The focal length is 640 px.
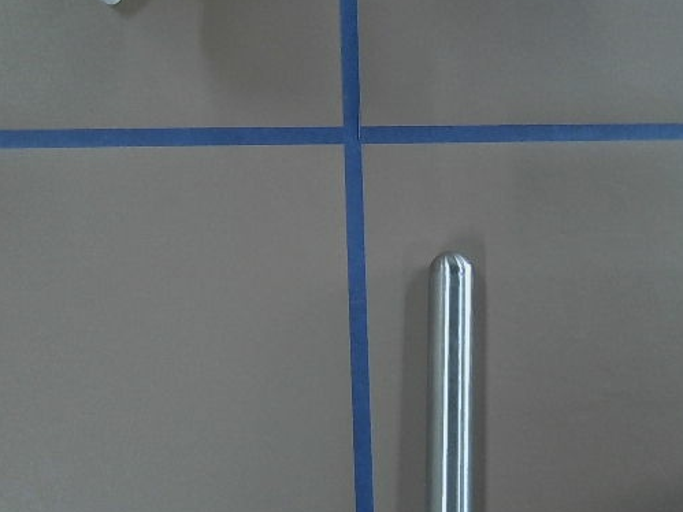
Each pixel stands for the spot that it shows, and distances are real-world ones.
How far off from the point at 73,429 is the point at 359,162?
0.684ft

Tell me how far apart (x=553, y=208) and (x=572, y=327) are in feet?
0.226

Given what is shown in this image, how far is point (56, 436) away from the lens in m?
0.340

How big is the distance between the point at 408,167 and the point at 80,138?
17.7cm

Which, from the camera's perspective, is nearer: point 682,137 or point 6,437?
point 6,437

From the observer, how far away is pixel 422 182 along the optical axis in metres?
0.355

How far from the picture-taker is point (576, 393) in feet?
1.171

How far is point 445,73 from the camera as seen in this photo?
35.7cm

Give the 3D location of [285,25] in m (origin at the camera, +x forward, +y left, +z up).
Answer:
(0.353, 0.031, 0.127)

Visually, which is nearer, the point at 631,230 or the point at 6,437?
the point at 6,437

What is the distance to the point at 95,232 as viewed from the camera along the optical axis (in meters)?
0.344

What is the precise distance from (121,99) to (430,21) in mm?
175

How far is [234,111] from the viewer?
35.0cm

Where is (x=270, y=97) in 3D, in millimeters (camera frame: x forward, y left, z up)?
(351, 39, 87)

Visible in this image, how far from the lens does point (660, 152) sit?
0.364 metres

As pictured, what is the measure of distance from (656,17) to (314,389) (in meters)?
0.292

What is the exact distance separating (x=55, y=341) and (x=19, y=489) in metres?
0.079

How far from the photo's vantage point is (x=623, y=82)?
0.363m

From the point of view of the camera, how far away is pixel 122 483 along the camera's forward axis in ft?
1.120

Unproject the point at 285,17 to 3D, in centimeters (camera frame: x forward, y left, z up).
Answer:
(35.3, 3.1, 13.1)
